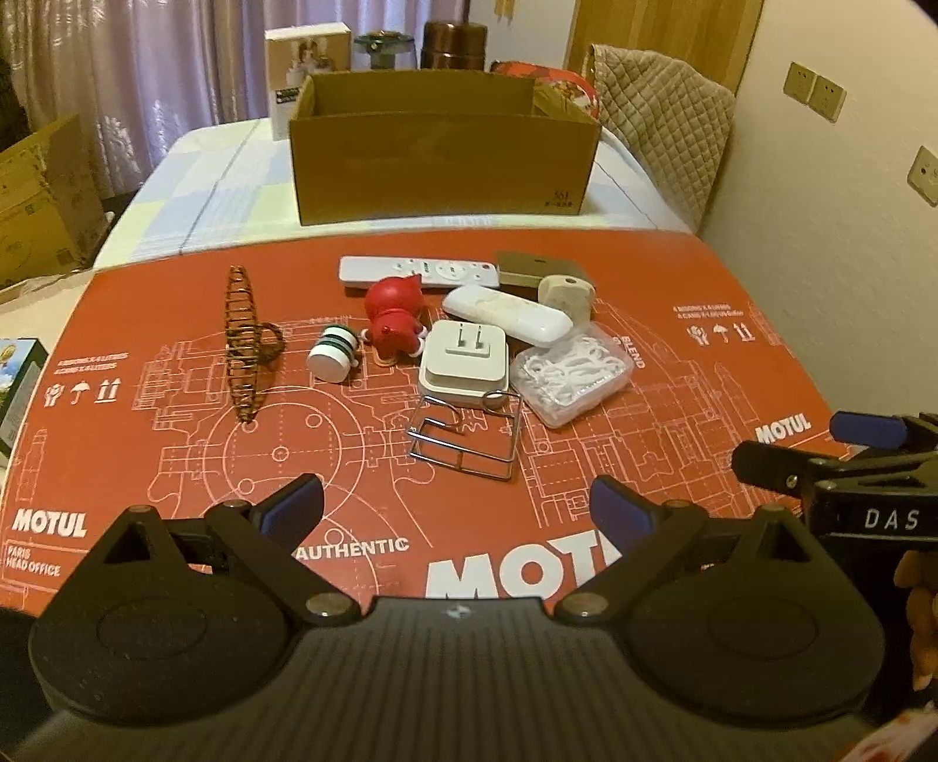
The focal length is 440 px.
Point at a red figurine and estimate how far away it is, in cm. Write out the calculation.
Position in the image: (396, 300)
Edge pixels: (388, 277), (396, 358)
Span in the image = √((396 - 388)² + (358 - 277)²) = 81 px
Real span ≈ 6.3 cm
Distance from the camera = focal length × real span / span in the image = 440 × 6.3 / 81 = 34.2 cm
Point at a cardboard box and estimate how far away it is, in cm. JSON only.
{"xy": [428, 141], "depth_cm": 39.1}
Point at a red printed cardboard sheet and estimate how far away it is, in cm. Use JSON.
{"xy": [132, 419], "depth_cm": 26.8}
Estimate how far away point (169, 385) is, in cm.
29.3
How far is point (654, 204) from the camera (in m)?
0.563
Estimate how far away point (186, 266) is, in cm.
38.9
